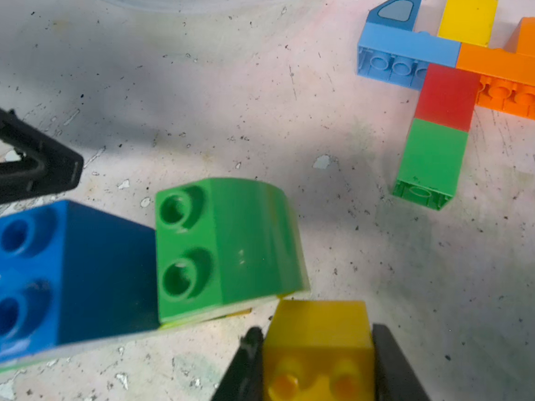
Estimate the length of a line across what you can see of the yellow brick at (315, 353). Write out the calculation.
Physical size ≈ 2.9 cm
Opposite edges: (263, 352), (374, 355)
Size in pixels = √((374 - 263)² + (355 - 352)²) = 111 px
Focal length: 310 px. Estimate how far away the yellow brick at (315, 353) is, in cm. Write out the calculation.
Distance = focal length × physical size / size in pixels = 310 × 2.9 / 111 = 8.1 cm
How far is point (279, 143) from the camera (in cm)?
23.1
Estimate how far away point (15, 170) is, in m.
0.120
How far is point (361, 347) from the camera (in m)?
0.082
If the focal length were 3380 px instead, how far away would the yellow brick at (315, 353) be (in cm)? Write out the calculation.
Distance = focal length × physical size / size in pixels = 3380 × 2.9 / 111 = 88.3 cm
